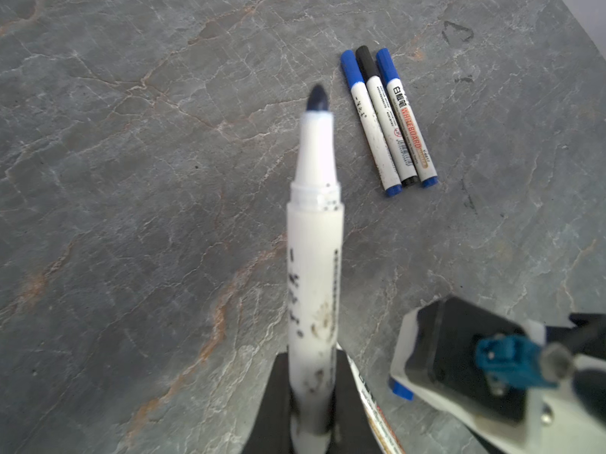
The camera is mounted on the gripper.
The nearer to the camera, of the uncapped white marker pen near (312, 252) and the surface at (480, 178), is the uncapped white marker pen near (312, 252).
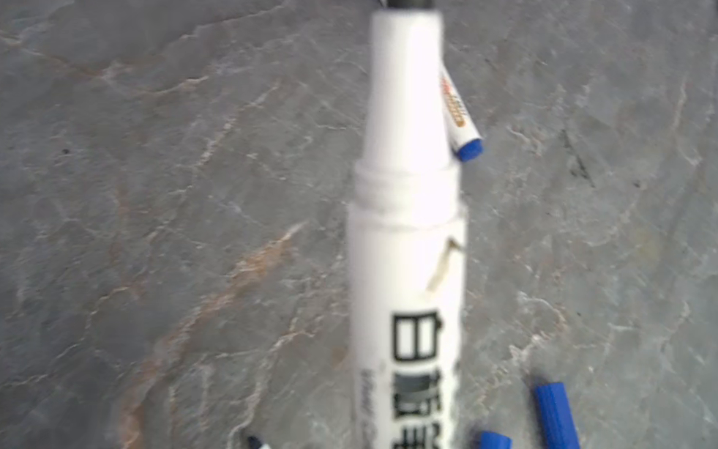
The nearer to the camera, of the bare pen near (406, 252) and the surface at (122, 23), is the bare pen near (406, 252).
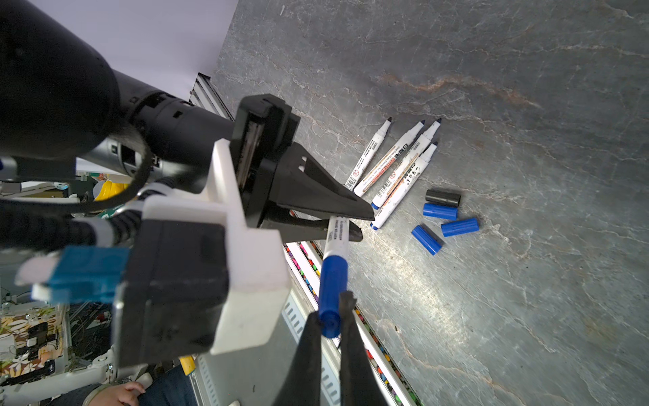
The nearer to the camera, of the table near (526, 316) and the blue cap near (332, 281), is the blue cap.
